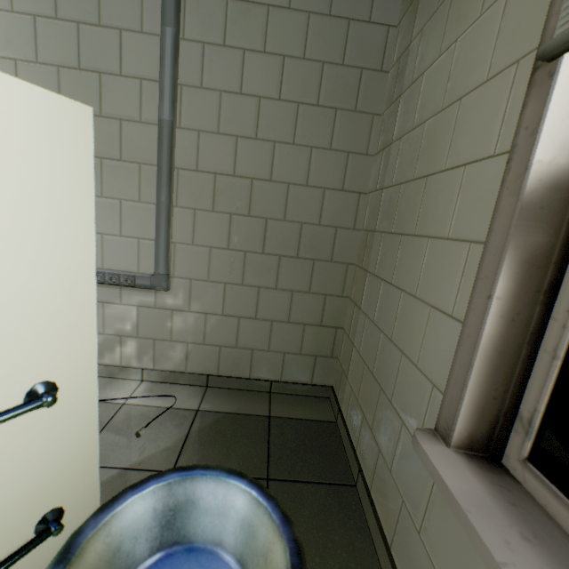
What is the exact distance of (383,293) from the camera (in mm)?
1516

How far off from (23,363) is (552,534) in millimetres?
1184

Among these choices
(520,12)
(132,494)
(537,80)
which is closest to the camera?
(132,494)

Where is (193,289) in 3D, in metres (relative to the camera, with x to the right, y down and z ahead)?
(-0.67, 0.04, 2.09)

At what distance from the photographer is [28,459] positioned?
1.98 feet

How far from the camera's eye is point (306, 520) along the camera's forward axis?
1.33 metres

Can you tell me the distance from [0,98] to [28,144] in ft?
0.22

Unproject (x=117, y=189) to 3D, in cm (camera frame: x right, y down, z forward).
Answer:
(-113, -64, 193)

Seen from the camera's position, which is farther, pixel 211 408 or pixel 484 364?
pixel 211 408

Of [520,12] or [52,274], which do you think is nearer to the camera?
[52,274]

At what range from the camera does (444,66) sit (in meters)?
1.17

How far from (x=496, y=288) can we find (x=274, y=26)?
199 cm

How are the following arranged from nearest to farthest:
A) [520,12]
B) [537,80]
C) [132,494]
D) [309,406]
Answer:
[132,494] < [537,80] < [520,12] < [309,406]

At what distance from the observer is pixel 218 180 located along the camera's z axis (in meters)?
1.94

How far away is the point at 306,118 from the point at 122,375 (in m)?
2.30

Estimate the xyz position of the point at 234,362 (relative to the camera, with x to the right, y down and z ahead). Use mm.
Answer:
(-394, 610, 2230)

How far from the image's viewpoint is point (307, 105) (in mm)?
1852

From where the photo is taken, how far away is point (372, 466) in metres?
1.41

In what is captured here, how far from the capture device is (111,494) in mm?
1335

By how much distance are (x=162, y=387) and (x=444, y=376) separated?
1.98 meters

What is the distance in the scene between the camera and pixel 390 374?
133cm

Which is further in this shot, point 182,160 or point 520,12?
point 182,160

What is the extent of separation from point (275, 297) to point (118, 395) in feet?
4.30
